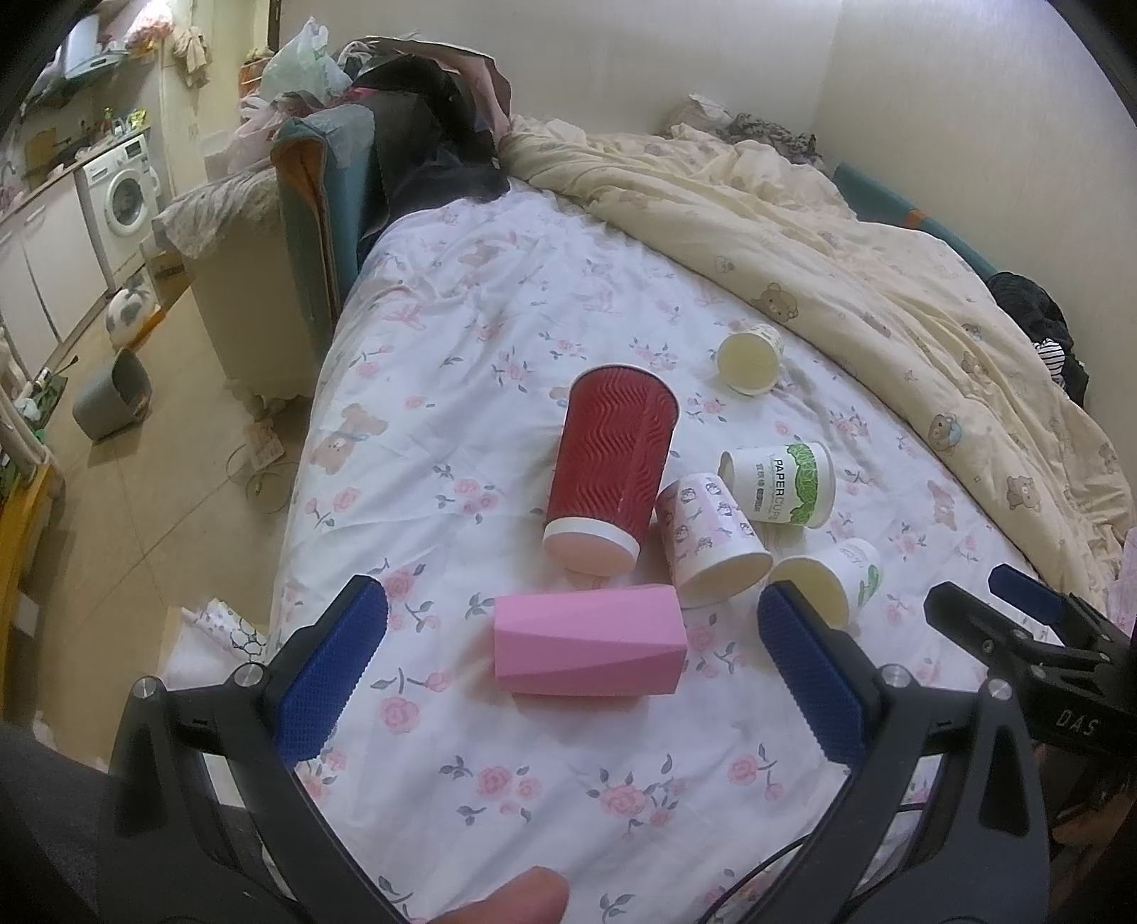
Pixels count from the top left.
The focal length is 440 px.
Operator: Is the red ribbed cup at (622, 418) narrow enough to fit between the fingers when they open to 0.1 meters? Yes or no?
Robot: yes
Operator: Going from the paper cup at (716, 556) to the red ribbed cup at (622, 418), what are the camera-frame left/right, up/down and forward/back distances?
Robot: 0.051 meters left, 0.082 meters up and 0.045 meters forward
